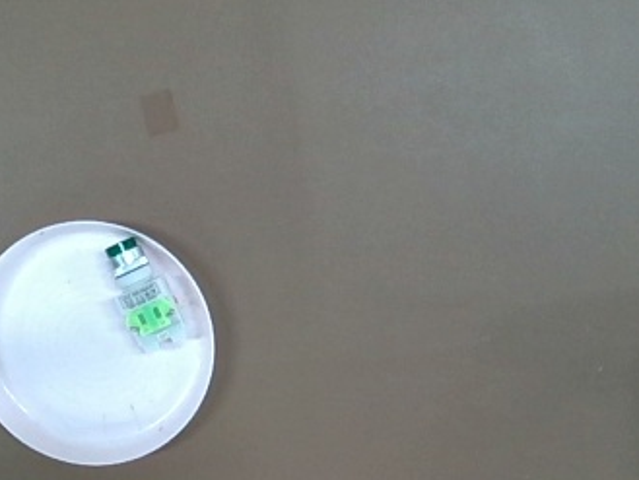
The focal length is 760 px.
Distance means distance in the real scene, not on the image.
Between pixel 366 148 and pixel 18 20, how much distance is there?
0.266 m

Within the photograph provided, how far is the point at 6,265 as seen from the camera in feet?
1.761

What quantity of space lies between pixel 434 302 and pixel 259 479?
19.0cm

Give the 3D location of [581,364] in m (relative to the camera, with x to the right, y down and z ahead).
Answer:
(0.195, 0.095, 0.581)

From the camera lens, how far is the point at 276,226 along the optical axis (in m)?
0.560

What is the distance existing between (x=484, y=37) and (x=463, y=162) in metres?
0.086

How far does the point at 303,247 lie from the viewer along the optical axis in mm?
562

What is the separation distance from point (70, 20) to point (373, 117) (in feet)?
0.747

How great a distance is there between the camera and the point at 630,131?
1.887 feet

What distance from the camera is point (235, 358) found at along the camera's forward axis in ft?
1.845

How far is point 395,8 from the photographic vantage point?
55.9cm

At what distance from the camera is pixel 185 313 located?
546 mm

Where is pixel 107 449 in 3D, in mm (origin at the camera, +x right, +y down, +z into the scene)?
(-162, 160, 550)

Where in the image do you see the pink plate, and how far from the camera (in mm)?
(47, 395), 552 mm

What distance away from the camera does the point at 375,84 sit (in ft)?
1.839
